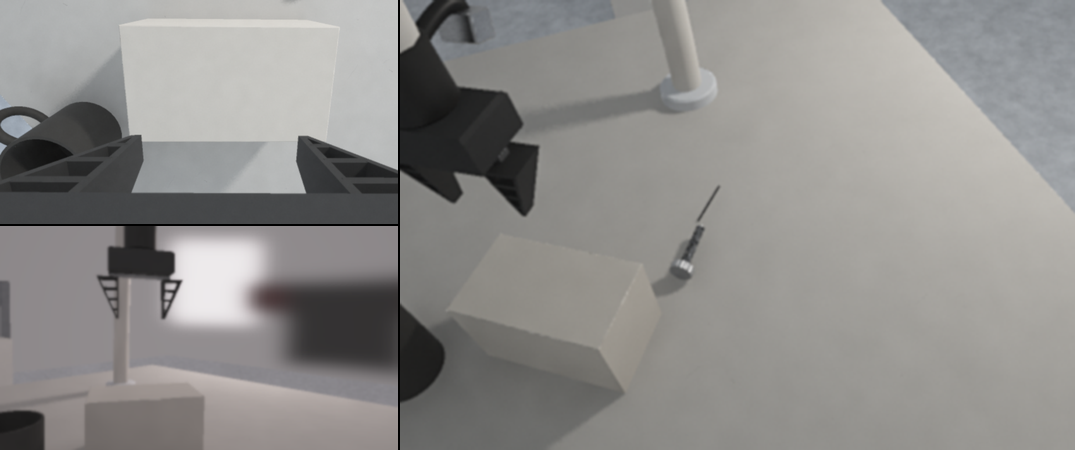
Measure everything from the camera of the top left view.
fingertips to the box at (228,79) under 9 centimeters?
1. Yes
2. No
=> 2
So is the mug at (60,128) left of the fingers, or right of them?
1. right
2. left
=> 2
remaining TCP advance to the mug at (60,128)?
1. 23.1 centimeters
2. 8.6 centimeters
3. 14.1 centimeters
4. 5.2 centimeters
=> 3
